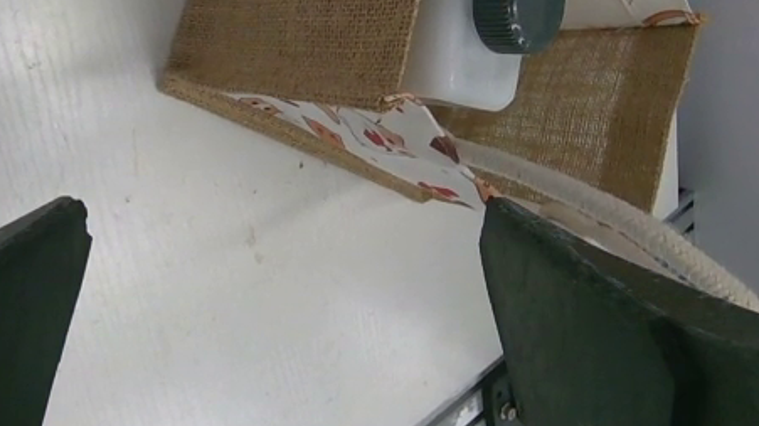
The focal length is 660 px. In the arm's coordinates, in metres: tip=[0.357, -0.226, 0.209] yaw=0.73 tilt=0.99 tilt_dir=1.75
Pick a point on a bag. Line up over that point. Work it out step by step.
Bag: at (290, 46)
Spot straight below the gripper: (30, 139)
Offset right in the image ≈ 0.080 m
Offset up in the image ≈ 0.041 m
Image right, in the arm's axes = (cos(yaw), sin(yaw)) = (cos(0.73), sin(0.73)) = (0.745, 0.667)
Image up, in the arm's axes = (-sin(yaw), cos(yaw)) = (-0.667, 0.745)
Move = offset right * image right + offset up * image up = 0.080 * (0.745, 0.667) + 0.041 * (-0.667, 0.745) = (0.032, 0.084) m
New position = tip + move = (0.357, -0.226) + (0.032, 0.084) = (0.389, -0.142) m
Length of the move = sqrt(0.032^2 + 0.084^2) = 0.090 m
Lined up to begin with (within 0.02 m)? 0.090 >= 0.02, so no
